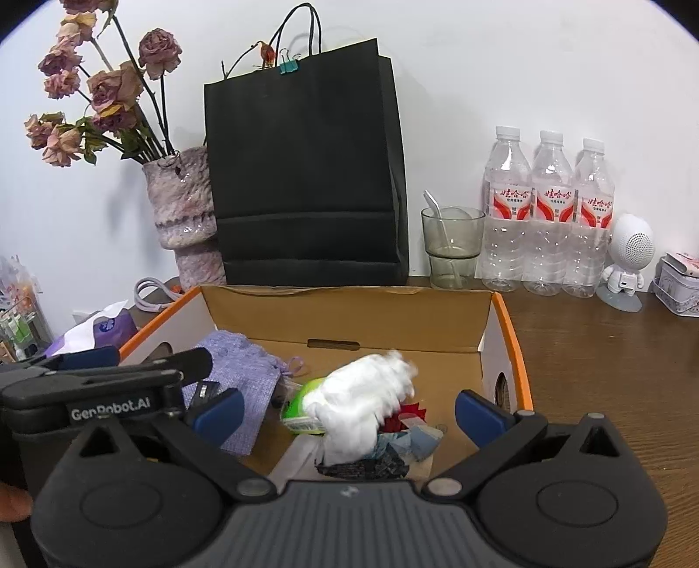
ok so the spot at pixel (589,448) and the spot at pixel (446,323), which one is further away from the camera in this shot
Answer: spot at pixel (446,323)
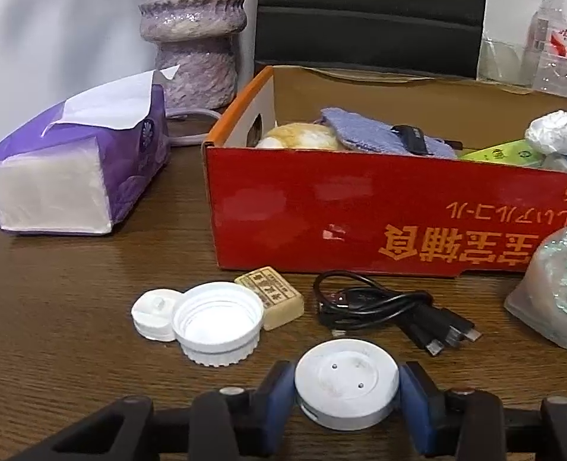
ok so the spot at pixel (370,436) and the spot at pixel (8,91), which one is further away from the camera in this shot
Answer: spot at pixel (8,91)
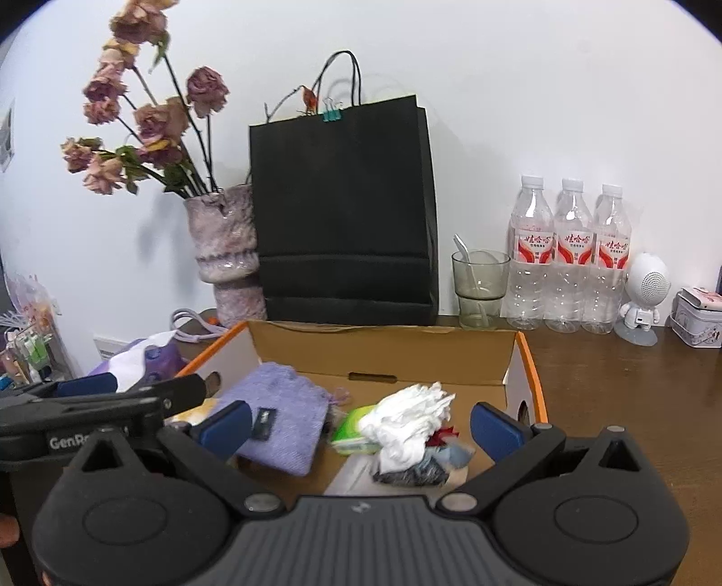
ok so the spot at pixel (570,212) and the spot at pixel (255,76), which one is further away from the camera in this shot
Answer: spot at pixel (255,76)
